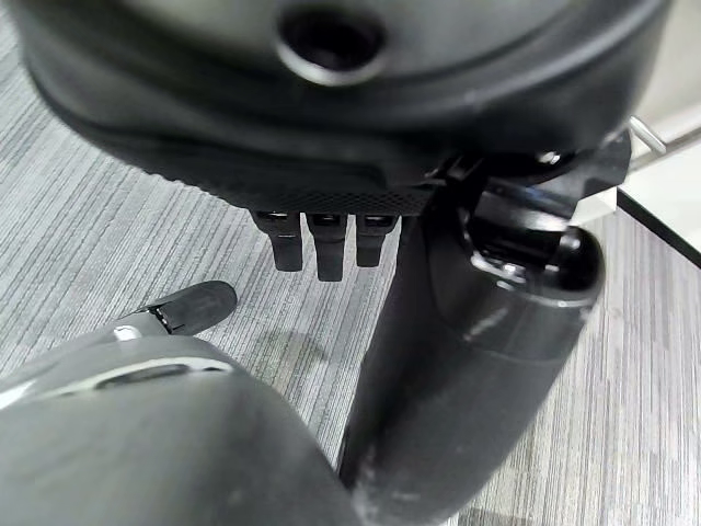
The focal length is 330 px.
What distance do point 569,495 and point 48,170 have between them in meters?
1.078

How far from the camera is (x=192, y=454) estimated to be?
13.3cm

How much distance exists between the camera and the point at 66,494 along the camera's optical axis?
108 millimetres

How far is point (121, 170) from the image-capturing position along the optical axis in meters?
0.521

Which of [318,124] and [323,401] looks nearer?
[318,124]

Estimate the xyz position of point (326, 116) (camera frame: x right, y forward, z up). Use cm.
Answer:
(-0.6, 5.1, 2.4)

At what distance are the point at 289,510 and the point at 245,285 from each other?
0.481m

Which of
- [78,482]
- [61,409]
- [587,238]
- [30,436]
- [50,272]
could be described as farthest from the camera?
[50,272]

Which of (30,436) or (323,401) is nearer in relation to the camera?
(30,436)

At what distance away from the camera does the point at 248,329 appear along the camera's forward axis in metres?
0.541

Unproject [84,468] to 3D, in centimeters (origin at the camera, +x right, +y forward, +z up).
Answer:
(-10.1, 12.0, -6.9)

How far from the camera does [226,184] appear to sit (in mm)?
67

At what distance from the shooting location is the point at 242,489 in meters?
0.119

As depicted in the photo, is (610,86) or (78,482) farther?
(78,482)

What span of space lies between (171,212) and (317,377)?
1.175 ft

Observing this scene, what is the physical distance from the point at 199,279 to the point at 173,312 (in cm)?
7.3

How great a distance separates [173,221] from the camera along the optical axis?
0.535 m

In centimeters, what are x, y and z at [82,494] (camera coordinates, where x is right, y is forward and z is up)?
(-9.2, 10.8, -7.1)

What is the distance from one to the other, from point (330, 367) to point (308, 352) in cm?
4.7

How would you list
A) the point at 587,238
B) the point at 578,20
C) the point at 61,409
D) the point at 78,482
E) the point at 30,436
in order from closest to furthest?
the point at 578,20, the point at 587,238, the point at 78,482, the point at 30,436, the point at 61,409

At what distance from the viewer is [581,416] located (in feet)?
2.390

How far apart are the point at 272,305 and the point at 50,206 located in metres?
0.341

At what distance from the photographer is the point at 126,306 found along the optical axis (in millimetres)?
490
